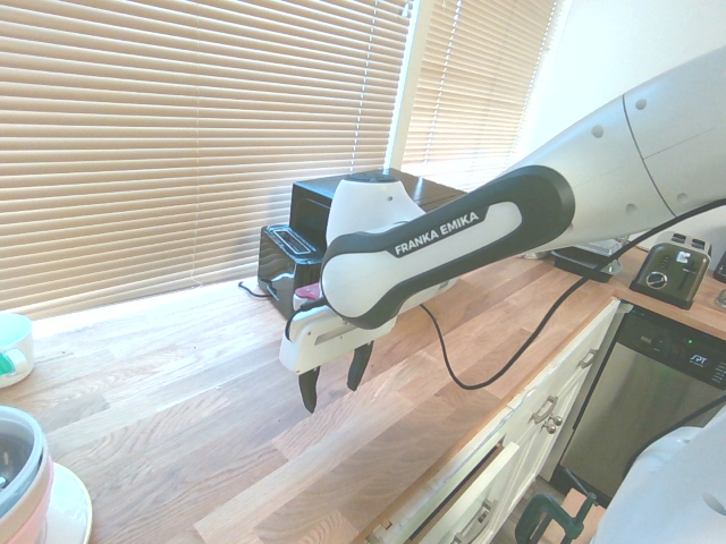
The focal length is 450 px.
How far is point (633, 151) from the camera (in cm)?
32.4
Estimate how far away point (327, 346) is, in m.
0.605
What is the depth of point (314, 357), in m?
0.596
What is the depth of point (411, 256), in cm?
40.4
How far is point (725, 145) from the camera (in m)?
0.296
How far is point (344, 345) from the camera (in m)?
0.631
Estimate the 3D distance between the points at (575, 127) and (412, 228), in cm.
15.2
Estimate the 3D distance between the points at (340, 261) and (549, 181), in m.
0.199
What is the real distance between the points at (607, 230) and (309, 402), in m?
0.459
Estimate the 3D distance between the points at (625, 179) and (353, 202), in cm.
28.3
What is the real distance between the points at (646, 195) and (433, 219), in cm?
15.7
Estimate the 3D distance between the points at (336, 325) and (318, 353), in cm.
4.3
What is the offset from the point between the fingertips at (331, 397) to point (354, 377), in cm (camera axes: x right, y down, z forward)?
3.5, -2.6, 1.5
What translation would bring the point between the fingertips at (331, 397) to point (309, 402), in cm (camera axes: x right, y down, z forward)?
-3.0, -0.4, -4.5
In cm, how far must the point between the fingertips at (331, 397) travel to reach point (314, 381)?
8.2
